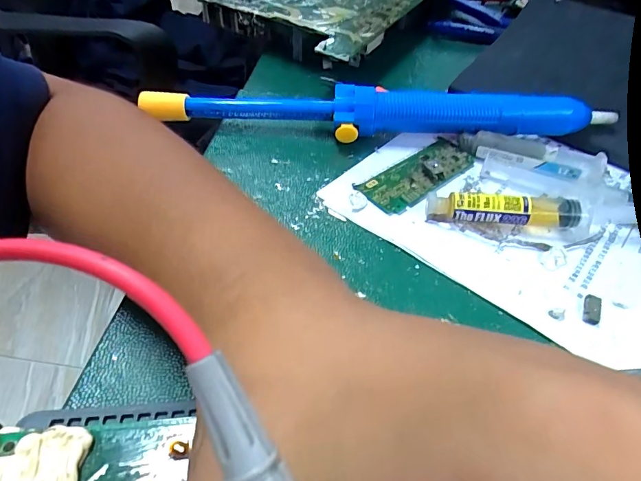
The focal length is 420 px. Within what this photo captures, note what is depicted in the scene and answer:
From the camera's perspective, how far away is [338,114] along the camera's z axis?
11.45 inches

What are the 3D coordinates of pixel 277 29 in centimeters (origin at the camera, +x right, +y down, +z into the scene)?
(-4.1, -19.7, 39.5)

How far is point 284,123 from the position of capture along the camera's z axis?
0.996 feet

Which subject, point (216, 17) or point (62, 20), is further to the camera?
point (62, 20)

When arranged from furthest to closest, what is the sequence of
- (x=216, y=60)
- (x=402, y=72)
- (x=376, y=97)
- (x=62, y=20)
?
(x=216, y=60) > (x=62, y=20) > (x=402, y=72) > (x=376, y=97)

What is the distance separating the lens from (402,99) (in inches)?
11.48

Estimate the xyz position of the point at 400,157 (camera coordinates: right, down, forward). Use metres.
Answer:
(0.056, -0.058, 0.293)

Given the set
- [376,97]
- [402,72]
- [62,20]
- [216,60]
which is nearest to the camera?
[376,97]

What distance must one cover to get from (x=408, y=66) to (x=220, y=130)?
0.211 metres

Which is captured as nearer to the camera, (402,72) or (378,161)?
(378,161)

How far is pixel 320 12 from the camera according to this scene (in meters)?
0.383

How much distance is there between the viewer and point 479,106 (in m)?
0.295

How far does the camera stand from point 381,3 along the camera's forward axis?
413 millimetres

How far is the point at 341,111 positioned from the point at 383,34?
0.424ft

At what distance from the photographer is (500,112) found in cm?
29.6

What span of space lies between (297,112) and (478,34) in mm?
277

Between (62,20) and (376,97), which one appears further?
(62,20)

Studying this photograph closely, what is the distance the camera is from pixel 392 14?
39.3 centimetres

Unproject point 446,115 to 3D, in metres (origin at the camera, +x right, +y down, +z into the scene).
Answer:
(0.088, -0.088, 0.296)

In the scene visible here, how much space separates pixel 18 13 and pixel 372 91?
33.21 inches

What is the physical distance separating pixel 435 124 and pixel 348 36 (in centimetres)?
12.0

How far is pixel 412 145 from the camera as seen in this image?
301 mm

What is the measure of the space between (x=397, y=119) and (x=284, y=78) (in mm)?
138
